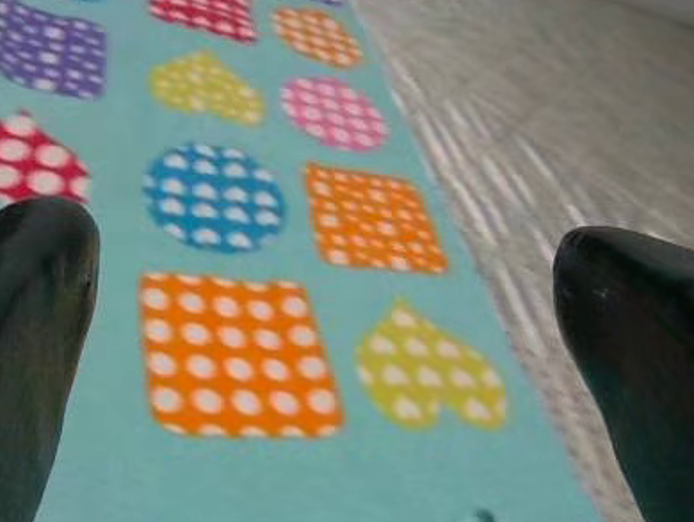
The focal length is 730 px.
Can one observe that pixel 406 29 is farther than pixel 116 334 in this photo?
Yes

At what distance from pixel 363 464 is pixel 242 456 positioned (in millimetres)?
86

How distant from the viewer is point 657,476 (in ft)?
0.277

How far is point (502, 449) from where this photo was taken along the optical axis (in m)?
0.563

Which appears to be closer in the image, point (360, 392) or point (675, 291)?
point (675, 291)

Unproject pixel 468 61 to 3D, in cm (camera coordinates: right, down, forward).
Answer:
(17.8, -29.2, 105.6)

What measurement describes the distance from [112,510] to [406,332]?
281 mm

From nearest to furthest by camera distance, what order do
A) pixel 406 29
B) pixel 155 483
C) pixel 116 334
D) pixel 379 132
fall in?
pixel 155 483
pixel 116 334
pixel 379 132
pixel 406 29

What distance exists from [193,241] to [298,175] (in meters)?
0.157

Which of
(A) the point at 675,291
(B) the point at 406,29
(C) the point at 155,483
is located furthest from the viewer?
(B) the point at 406,29

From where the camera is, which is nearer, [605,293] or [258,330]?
[605,293]

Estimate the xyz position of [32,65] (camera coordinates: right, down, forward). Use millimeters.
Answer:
(-295, -184, 648)

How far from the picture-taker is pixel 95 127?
24.69 inches

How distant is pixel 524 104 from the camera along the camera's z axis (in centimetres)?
103.0

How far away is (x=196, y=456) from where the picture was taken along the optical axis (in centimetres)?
45.4

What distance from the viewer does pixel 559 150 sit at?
0.966 meters

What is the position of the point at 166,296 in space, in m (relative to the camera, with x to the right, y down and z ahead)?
(-0.134, 0.026, 0.532)

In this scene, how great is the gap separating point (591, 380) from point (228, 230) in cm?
52.9

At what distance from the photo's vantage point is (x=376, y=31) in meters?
1.005

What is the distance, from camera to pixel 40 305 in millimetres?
76

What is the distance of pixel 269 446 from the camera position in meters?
0.482

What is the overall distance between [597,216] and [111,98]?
0.570m

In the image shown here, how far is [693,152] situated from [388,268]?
0.723 m
